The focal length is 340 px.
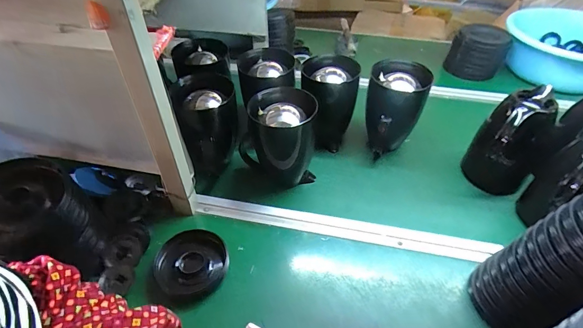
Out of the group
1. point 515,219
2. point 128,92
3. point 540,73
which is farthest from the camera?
point 540,73

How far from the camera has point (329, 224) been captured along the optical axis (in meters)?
0.660

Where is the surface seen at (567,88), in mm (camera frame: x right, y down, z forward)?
(826, -225, 1017)

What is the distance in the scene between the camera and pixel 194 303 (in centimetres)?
54.8

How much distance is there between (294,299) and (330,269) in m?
0.084

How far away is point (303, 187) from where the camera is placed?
29.37 inches

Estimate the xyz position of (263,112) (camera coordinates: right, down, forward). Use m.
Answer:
(-0.054, -0.098, 0.652)

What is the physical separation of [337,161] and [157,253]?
415mm

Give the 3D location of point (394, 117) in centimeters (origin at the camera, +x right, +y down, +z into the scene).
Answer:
(22.0, -9.9, 72.2)

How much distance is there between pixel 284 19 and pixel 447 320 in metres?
0.897

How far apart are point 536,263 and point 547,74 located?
2.699ft

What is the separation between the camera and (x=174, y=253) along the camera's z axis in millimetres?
599

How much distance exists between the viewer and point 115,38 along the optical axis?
447 mm

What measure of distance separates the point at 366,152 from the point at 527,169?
1.064ft

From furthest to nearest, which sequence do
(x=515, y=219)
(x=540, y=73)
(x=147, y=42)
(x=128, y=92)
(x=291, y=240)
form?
(x=540, y=73)
(x=515, y=219)
(x=291, y=240)
(x=128, y=92)
(x=147, y=42)

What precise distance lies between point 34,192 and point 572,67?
1338mm

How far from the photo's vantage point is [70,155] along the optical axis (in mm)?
699

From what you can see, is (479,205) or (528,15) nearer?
(479,205)

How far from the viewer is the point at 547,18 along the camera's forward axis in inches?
44.85

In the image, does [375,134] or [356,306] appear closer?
[356,306]

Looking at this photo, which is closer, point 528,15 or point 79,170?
point 79,170

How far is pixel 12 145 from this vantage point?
58.2cm

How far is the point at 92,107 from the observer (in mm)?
578
